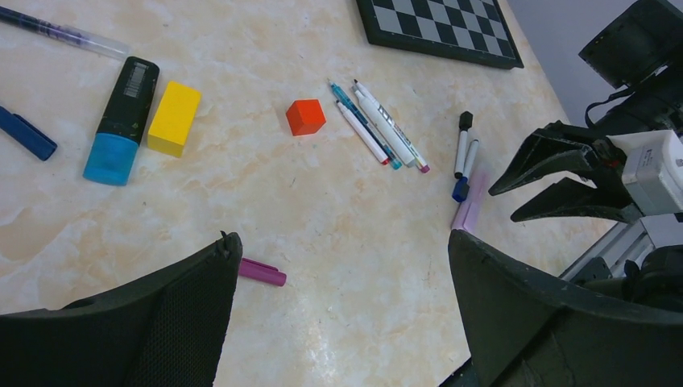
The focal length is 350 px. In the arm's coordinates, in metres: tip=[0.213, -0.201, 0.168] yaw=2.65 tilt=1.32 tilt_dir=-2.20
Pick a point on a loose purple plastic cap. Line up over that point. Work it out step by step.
Loose purple plastic cap: at (262, 272)
Going straight down, the gripper lands at: (251, 287)
Offset right in the image: about 0.005 m
Offset up in the image: about 0.012 m
Image right, in the arm's axes = (cos(yaw), sin(yaw)) = (cos(2.65), sin(2.65)) = (-0.882, 0.472)
Image up, in the arm's axes = (-sin(yaw), cos(yaw)) = (-0.472, -0.882)
Move = offset right * image right + offset up * image up = 0.005 * (-0.882, 0.472) + 0.012 * (-0.472, -0.882) = (-0.010, -0.008) m
New position = tip + move = (0.213, -0.201) + (-0.010, -0.008) = (0.203, -0.209) m
Distance to move = sqrt((-0.010)^2 + (-0.008)^2) = 0.013 m
Lined up already (within 0.02 m)? 0.013 < 0.02, so yes
